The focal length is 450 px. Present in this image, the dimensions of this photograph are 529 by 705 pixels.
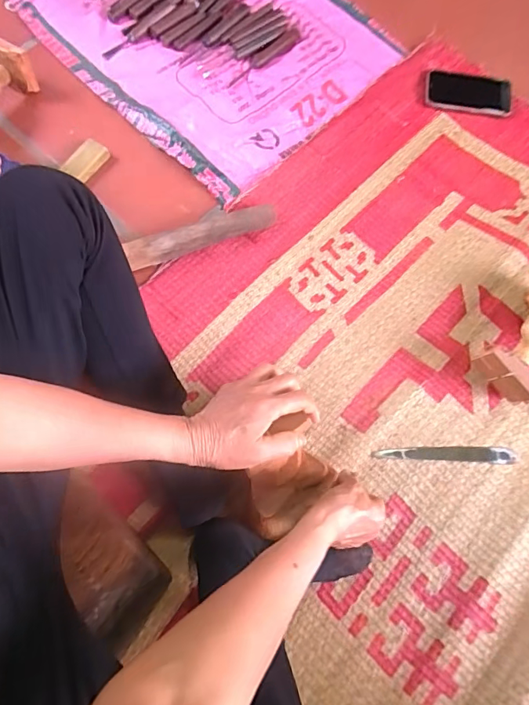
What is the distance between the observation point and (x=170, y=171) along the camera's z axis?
0.74 metres

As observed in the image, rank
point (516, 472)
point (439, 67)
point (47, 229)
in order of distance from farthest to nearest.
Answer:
point (439, 67) > point (516, 472) > point (47, 229)

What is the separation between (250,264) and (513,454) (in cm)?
46.2

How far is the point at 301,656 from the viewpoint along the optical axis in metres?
0.55

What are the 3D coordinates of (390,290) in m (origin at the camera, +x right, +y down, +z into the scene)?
(0.191, -0.094, 0.685)

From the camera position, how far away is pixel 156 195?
74.0 centimetres

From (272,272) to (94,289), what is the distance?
0.967ft

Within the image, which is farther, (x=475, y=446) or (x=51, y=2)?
(x=51, y=2)

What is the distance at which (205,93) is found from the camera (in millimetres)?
778

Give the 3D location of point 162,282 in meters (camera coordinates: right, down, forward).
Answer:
(-0.157, -0.107, 0.693)

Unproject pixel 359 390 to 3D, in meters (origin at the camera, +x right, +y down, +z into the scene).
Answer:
(0.137, 0.055, 0.648)

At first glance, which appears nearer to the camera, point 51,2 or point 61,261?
point 61,261

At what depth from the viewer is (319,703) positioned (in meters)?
0.53

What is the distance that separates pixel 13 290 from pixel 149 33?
2.060ft

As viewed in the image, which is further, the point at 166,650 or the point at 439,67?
the point at 439,67

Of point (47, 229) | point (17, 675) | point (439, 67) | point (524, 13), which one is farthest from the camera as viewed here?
point (524, 13)

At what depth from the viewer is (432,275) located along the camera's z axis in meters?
0.69

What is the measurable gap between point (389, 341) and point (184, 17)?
0.69 m

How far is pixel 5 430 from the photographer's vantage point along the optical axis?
0.34 meters

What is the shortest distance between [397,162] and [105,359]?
1.827 ft

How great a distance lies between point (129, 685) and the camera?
11.46 inches

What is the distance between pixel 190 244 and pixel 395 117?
1.379ft

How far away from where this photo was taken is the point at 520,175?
73.2 cm
